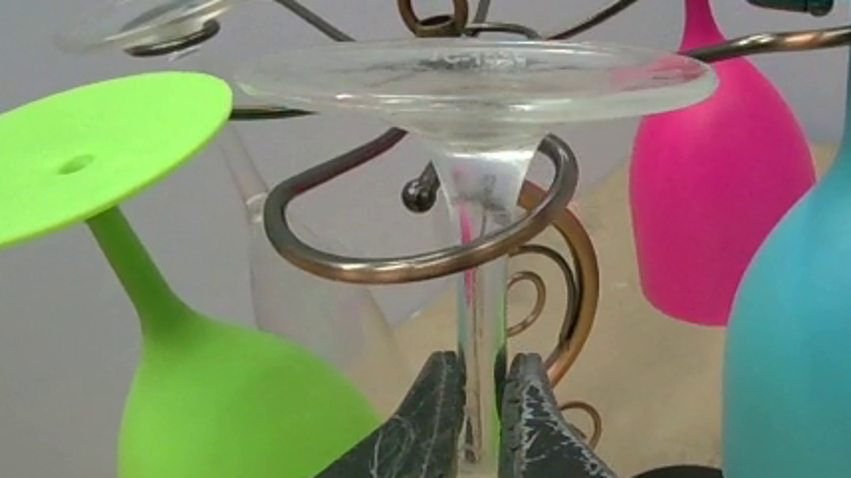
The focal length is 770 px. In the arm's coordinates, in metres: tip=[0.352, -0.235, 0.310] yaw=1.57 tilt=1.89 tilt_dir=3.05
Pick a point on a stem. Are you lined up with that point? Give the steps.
Stem: at (157, 306)
Spot straight below the gripper: below the image
Gap right in the image ≈ -0.096 m
Gap up in the image ≈ 0.058 m
Image right, in the arm's axes = (cos(yaw), sin(yaw)) = (cos(1.57), sin(1.57)) = (0.001, 1.000)
Image up, in the arm's axes = (-sin(yaw), cos(yaw)) = (-1.000, 0.001)
Move = gap right * image right + gap up * image up = -0.096 * (0.001, 1.000) + 0.058 * (-1.000, 0.001) = (-0.058, -0.096) m
New position = tip + move = (0.352, -0.235) + (-0.058, -0.096) = (0.294, -0.331) m
Length of the move = sqrt((-0.058)^2 + (-0.096)^2) = 0.112 m
Lined up (within 0.02 m)? 0.112 >= 0.02, so no
